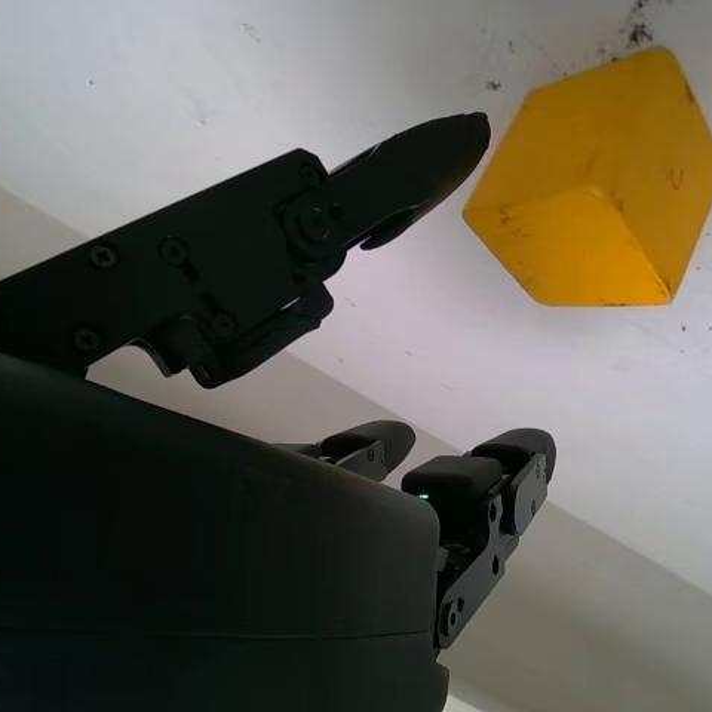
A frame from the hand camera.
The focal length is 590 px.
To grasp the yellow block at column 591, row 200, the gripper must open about 0.062 m.
